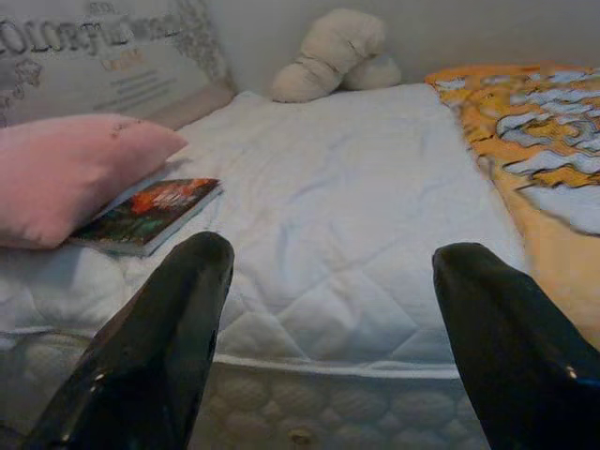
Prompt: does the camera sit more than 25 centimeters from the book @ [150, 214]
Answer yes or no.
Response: yes

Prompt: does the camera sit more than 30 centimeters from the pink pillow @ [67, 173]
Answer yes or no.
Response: yes

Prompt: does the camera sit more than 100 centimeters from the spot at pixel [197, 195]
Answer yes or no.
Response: no

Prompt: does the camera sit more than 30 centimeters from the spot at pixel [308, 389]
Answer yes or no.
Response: yes

